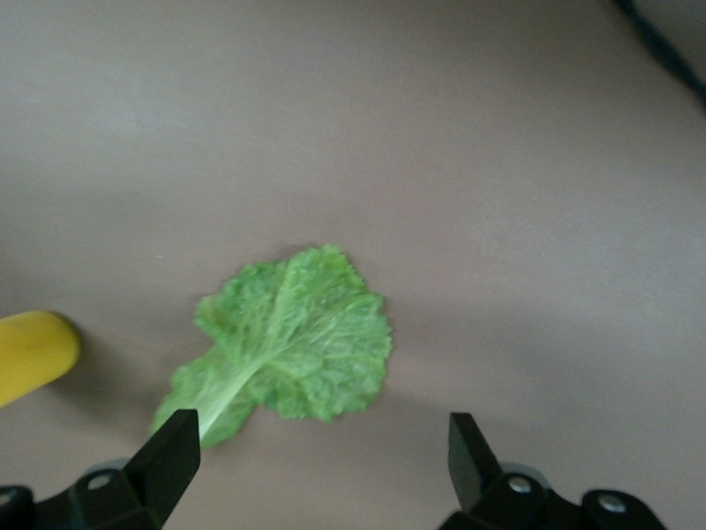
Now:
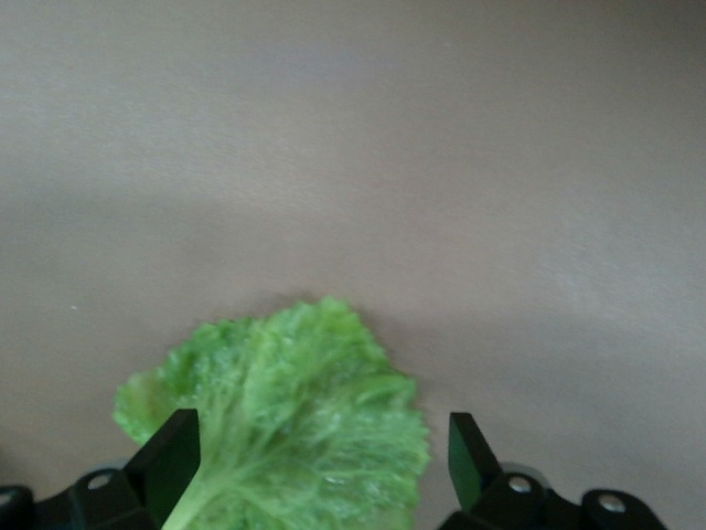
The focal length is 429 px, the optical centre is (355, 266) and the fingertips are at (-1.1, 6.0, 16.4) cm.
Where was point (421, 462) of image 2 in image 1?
[387, 349]
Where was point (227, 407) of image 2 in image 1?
[264, 317]
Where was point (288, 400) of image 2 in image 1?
[303, 308]
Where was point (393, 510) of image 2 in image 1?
[369, 379]
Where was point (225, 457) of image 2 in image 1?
[265, 345]
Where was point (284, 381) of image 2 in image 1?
[301, 296]
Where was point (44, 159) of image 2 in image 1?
[135, 159]
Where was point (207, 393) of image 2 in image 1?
[250, 309]
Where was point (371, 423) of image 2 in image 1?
[355, 323]
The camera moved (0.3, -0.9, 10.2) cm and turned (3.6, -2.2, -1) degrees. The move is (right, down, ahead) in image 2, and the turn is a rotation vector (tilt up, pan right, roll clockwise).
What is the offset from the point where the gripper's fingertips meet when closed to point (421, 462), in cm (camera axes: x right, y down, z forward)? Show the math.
Match in image 1: (387, 349)
Lens distortion: small
Without the rotation = (387, 349) rotated by (-3.6, 2.2, 1) degrees = (402, 378)
Parallax in y = 378 - 462 = -84 px
Pixels from centre = 378 - 266 = 112 px
Depth = (focal length * move down - pixels from centre * move ahead) / parallax = (429 * (-0.9) - 112 * 10.2) / (-84) = (-386.1 - 1142.4) / (-84) = -1528.5 / (-84) = 18.2 cm
Right of the camera = (x - centre x) * depth / focal length = (421 - 355) * 18.2 / 429 = 2.8 cm
Down from the camera = (y - centre y) * depth / focal length = (462 - 266) * 18.2 / 429 = 8.3 cm
Offset = (right, down, depth) - fingertips = (2.8, 8.3, 18.2) - (-1.1, 6.0, 16.4) = (3.9, 2.3, 1.8) cm
Between the fingers? no
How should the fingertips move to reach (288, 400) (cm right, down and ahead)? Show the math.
Match in image 1: (303, 308)
Lens distortion: small
Without the rotation = (303, 308) rotated by (-3.6, 2.2, 1) degrees = (318, 334)
Parallax in y = 334 - 400 = -66 px
Pixels from centre = 334 - 266 = 68 px
Depth = (focal length * move down - pixels from centre * move ahead) / parallax = (429 * (-0.9) - 68 * 10.2) / (-66) = (-386.1 - 693.6) / (-66) = -1079.7 / (-66) = 16.4 cm
Right of the camera = (x - centre x) * depth / focal length = (288 - 355) * 16.4 / 429 = -2.6 cm
Down from the camera = (y - centre y) * depth / focal length = (400 - 266) * 16.4 / 429 = 5.1 cm
Offset = (right, down, depth) - fingertips = (-2.6, 5.1, 16.4) - (-1.1, 6.0, 16.4) = (-1.5, -0.9, 0.0) cm
Between the fingers? yes
